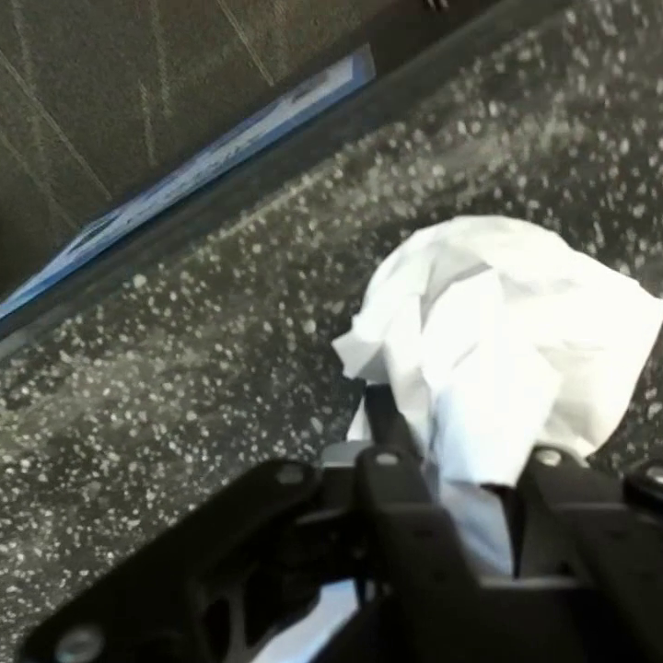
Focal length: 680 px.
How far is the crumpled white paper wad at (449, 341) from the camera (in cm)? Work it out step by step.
Physical span ~ 6.1 cm
Opposite edges: (369, 281), (596, 451)
Span in pixels = sqrt((596 - 369)**2 + (451 - 281)**2) = 284 px
Distance = focal length * physical span / span in pixels = 680 * 6.1 / 284 = 14.6 cm
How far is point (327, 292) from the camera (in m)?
0.164
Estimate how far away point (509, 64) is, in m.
0.138
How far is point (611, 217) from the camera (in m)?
0.150
